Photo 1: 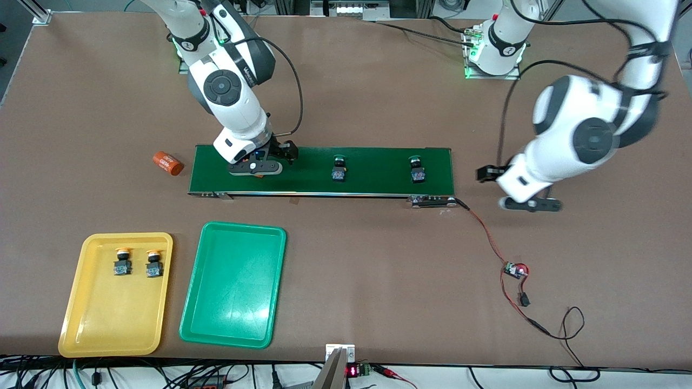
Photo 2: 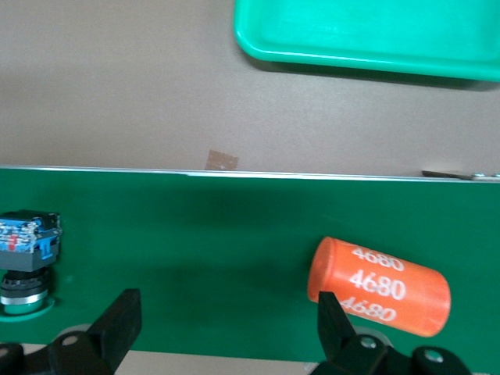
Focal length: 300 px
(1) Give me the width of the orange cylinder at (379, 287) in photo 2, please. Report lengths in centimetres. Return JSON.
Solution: {"estimate_cm": 4.4}
